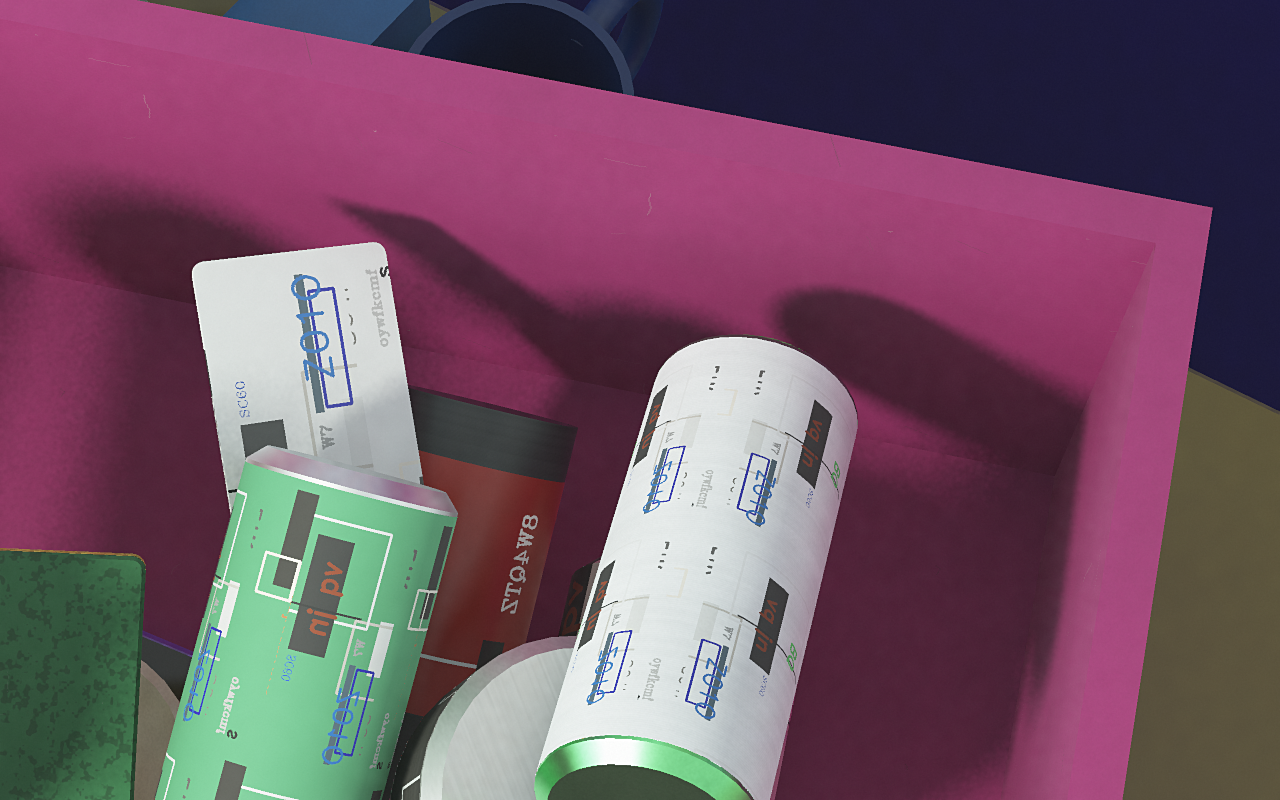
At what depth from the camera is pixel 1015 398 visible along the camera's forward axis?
2.611 feet

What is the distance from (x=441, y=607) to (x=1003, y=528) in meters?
0.181

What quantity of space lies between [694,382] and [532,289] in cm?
9.7

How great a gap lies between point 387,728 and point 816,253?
0.163 m

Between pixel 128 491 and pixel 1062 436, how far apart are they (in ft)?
0.884

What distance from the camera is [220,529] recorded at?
836 millimetres

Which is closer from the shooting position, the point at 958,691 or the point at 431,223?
the point at 431,223

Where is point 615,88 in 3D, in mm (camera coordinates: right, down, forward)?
(-7, -87, 811)

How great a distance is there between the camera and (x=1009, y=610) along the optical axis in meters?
0.830

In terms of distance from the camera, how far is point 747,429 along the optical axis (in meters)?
0.699

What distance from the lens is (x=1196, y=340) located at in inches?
60.51

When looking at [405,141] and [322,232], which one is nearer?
[405,141]

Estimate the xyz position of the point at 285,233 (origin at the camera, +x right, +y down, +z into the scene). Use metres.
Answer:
(-0.098, -0.046, 0.795)

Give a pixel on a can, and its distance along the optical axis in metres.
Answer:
(706, 580), 0.667 metres

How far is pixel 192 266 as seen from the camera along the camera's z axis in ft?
2.732

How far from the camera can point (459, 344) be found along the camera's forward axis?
33.31 inches

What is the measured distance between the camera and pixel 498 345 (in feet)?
2.757

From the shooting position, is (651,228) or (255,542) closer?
(255,542)
